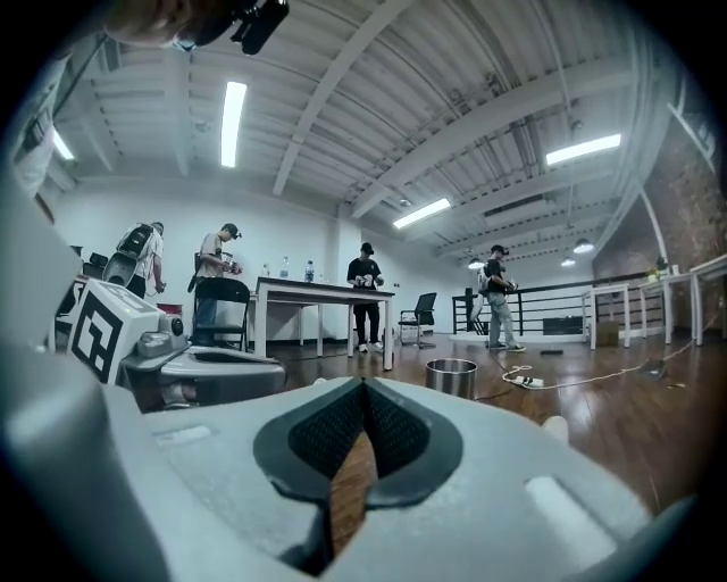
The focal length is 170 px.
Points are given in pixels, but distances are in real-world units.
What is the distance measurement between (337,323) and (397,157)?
3.110 m

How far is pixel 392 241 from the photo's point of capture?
4.430 m

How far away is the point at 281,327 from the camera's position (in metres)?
2.680

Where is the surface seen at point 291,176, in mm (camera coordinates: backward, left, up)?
(-2614, 1375, 2081)

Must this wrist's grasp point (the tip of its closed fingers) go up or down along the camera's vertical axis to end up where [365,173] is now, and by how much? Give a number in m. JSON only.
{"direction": "up", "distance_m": 1.886}

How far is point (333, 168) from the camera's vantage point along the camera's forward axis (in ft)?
8.309

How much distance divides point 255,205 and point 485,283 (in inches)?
155.80

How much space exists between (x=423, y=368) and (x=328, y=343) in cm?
192.2

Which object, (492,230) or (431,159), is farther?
(492,230)

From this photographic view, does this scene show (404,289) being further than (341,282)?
Yes

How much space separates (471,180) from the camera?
2.591 metres

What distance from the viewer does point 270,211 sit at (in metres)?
2.693

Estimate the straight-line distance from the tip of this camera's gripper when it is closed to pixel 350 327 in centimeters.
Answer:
210.1

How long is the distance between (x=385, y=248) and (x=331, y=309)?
7.036 ft

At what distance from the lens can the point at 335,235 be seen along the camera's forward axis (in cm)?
341.2

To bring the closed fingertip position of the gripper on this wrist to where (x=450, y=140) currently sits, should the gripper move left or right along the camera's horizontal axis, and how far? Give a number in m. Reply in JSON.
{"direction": "right", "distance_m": 1.092}

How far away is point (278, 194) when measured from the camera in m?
2.688

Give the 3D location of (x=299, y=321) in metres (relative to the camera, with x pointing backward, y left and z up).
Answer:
(-2.832, 1.179, -0.523)

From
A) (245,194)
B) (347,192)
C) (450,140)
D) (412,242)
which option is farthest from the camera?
(412,242)

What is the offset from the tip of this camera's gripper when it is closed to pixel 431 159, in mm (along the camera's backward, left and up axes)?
(-1843, -899, 1886)

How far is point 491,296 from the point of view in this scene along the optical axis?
6.945ft

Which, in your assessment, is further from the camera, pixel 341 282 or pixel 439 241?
pixel 439 241

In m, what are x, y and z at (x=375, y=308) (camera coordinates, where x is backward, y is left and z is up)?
(-2.620, -0.131, -0.271)

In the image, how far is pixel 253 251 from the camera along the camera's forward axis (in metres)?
2.529

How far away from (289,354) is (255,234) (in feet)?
6.739

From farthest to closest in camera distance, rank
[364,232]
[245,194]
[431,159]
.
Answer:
[364,232] > [245,194] > [431,159]

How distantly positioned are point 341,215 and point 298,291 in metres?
2.690
